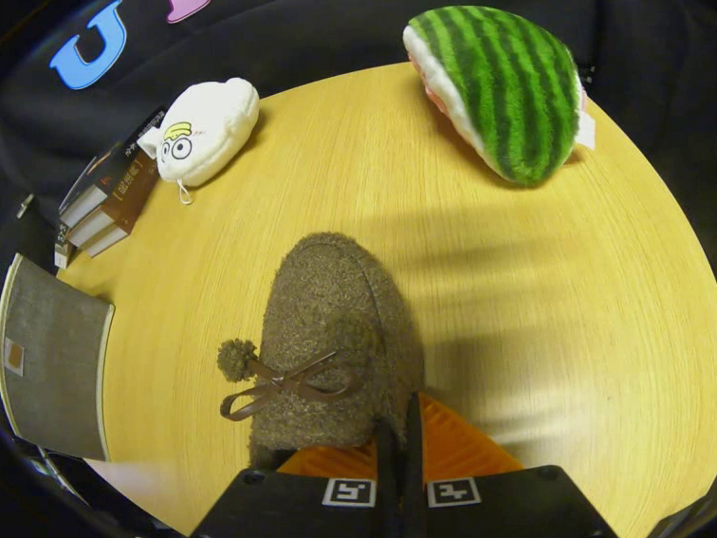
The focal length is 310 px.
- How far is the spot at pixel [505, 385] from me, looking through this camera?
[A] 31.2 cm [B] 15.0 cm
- B
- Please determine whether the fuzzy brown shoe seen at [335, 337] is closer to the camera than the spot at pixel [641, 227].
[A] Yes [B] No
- A
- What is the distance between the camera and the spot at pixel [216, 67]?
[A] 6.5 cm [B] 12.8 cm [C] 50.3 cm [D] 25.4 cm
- C
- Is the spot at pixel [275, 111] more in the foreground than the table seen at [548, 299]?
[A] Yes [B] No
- B
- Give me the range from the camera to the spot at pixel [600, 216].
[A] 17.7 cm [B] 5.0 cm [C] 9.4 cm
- A
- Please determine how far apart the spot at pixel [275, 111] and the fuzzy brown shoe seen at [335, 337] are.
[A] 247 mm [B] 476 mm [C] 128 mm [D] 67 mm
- B
